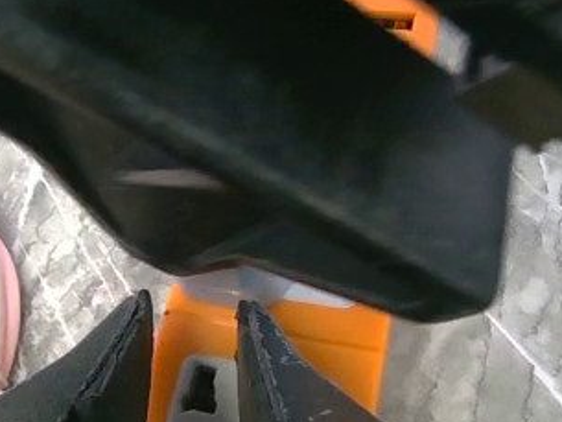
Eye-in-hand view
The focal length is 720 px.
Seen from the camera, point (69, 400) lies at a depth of 8.8 cm.
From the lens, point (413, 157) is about 6.3 cm away.
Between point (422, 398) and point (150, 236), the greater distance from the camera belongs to point (422, 398).
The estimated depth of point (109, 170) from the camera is 9.5 cm.
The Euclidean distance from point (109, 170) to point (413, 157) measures 4.7 cm.
